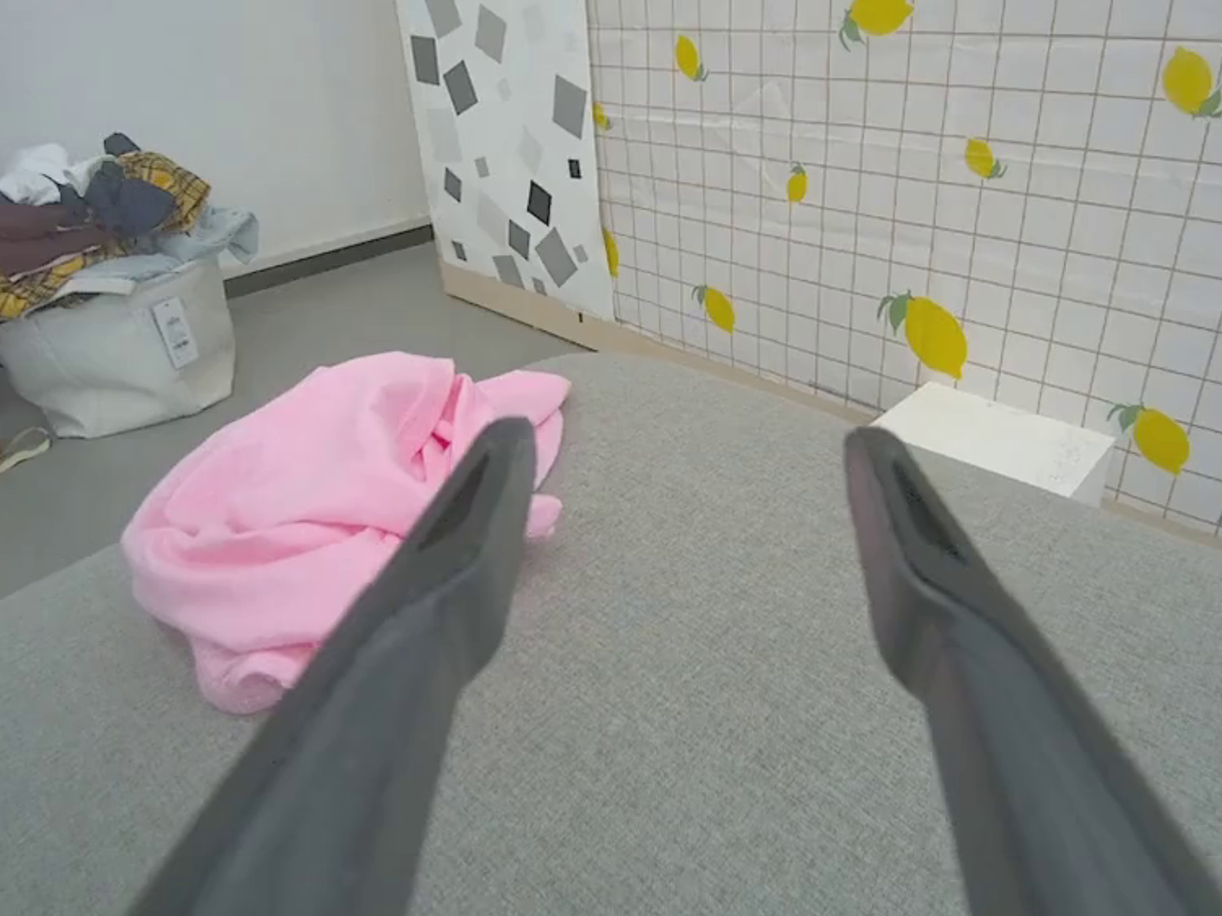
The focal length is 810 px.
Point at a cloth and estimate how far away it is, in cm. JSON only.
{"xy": [279, 514], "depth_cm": 32.4}
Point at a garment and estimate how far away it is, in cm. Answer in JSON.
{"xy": [18, 233], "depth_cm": 114.1}
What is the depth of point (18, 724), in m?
0.310
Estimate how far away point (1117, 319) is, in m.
0.811
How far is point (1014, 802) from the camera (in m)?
0.063
